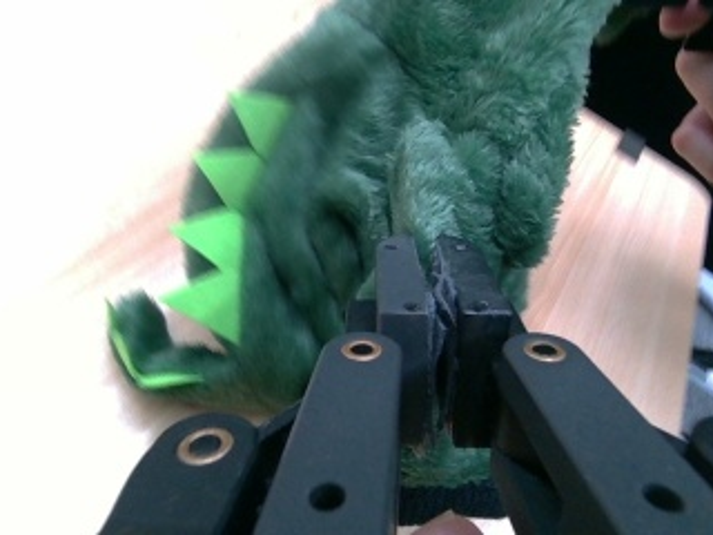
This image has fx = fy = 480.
Question: Is the distance from the camera to the point at column 257, row 45 greater than the distance to the point at column 128, row 232? Return a boolean.
Answer: true

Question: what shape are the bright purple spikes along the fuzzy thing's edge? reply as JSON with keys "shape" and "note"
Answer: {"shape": "triangular", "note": "the spikes are bright green, not purple"}

Question: Taking depth into account, what's the distance between the point at column 112, row 270 and the dark fur located at column 420, row 192? (in cm)
Answer: Around 13.6 cm, point to point.

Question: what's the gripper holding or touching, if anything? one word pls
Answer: plush

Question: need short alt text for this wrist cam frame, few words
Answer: Gripper jaws on a spiky green plush

Question: Depth of the dark fur located at column 420, row 192 from the viewer? (in cm)
Answer: Approximately 12.2 cm.

